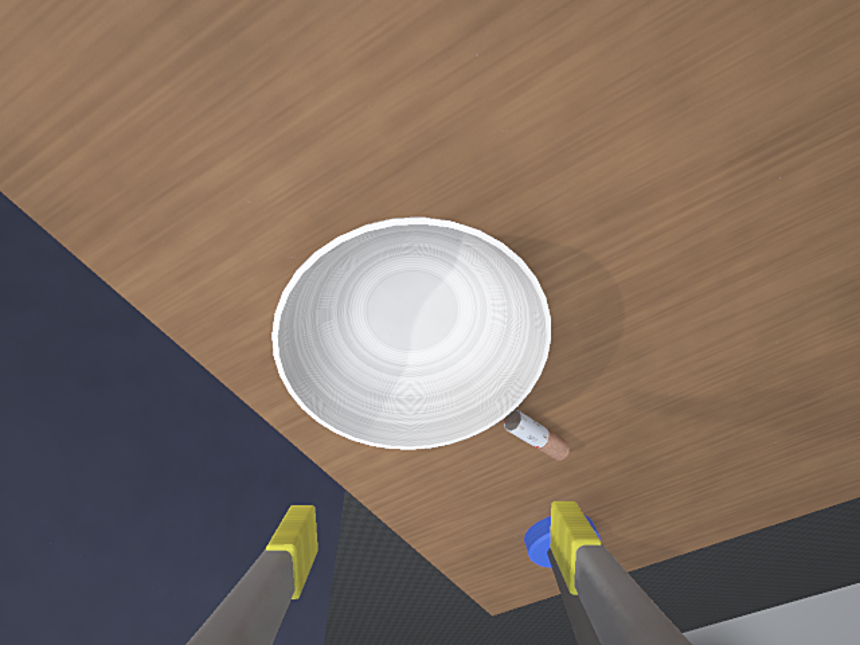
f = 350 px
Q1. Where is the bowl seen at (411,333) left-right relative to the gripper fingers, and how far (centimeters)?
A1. 1.5 centimeters left

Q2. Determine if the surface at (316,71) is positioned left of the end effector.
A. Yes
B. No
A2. A

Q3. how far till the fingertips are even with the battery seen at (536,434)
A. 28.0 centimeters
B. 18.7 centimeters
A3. B

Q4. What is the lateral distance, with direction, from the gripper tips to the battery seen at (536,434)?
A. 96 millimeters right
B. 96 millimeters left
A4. A

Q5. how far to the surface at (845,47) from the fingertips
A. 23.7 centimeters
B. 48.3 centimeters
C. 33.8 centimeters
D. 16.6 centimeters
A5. C

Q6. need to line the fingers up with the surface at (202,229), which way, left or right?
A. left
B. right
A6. A

